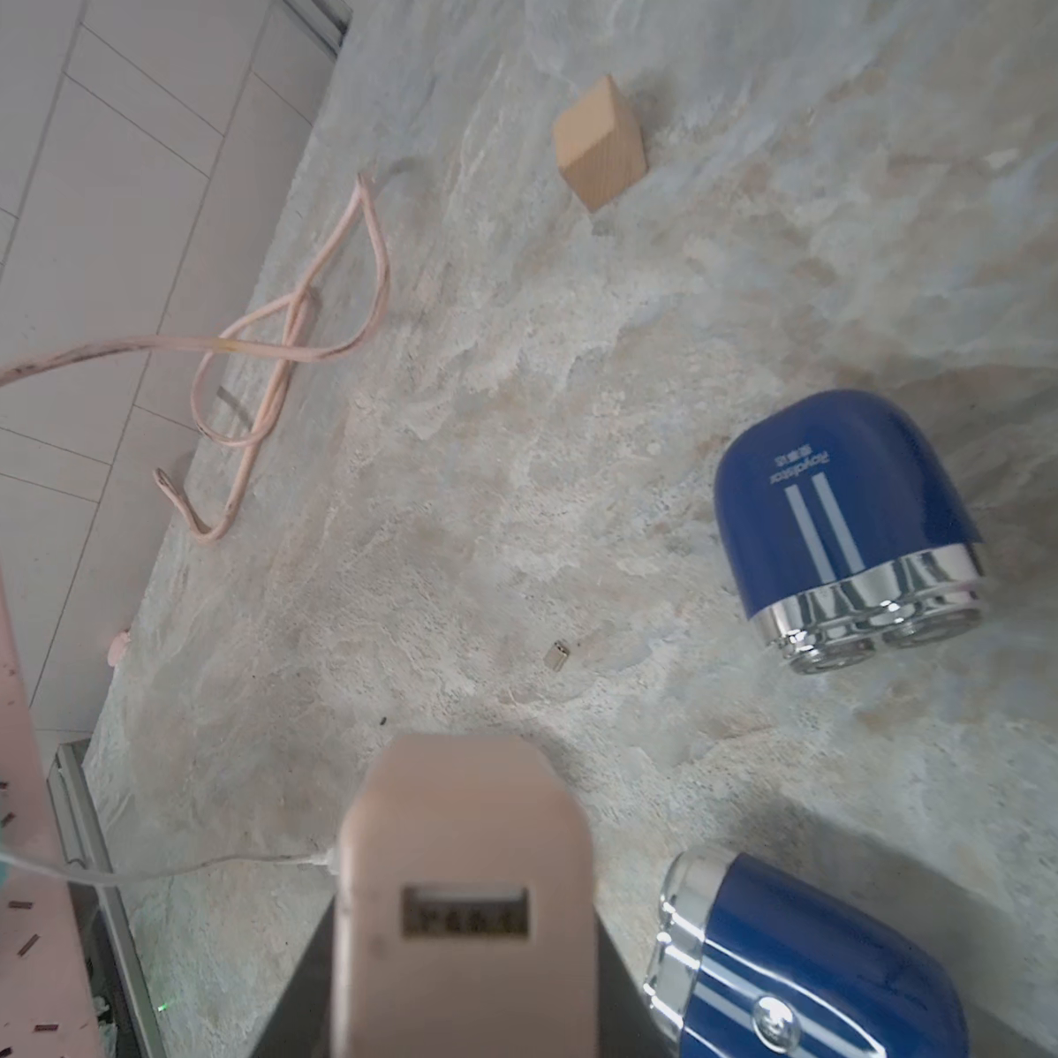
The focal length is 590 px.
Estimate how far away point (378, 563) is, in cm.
33.8
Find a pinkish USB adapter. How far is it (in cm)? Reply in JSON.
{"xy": [464, 880], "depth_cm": 6.5}
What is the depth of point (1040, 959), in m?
0.140
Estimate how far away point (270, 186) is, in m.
0.596
